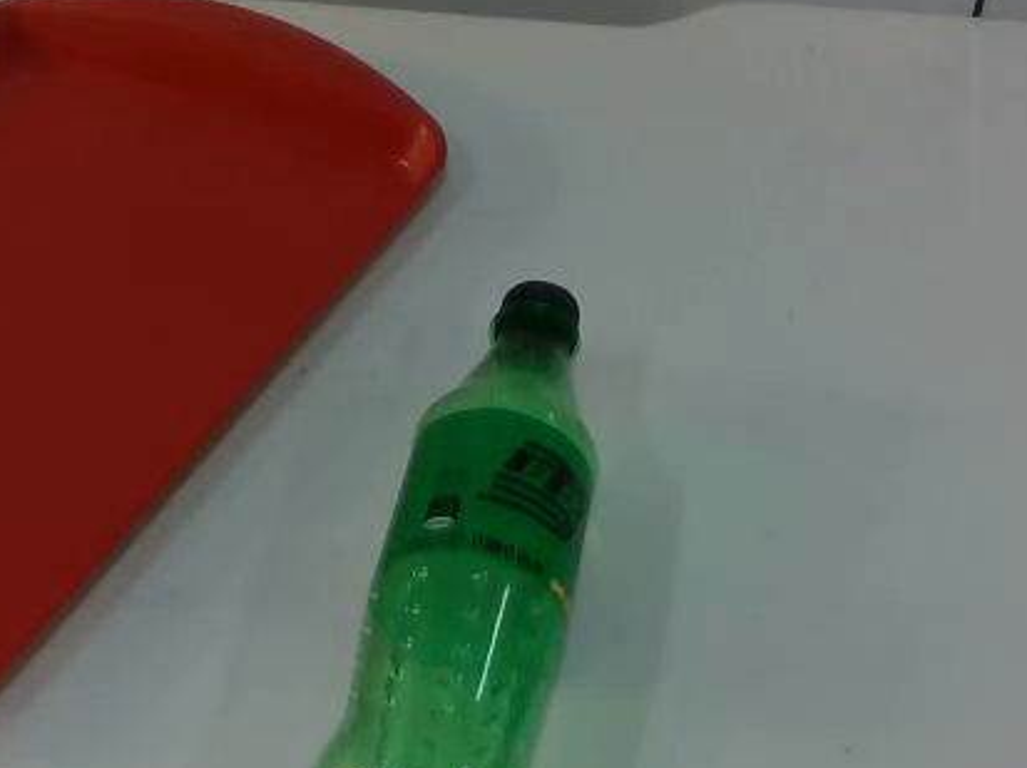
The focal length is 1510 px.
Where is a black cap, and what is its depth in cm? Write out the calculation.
Location: (538, 306)
Endpoints: (501, 306), (577, 321)
Size in the image = sqrt((577 - 501)**2 + (321 - 306)**2) = 77 px
Actual size ~ 2.7 cm
Distance = focal length * actual size / size in the image = 1510 * 2.7 / 77 = 52.9 cm
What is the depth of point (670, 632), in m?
0.488
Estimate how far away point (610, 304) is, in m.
0.593
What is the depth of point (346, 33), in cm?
72.8
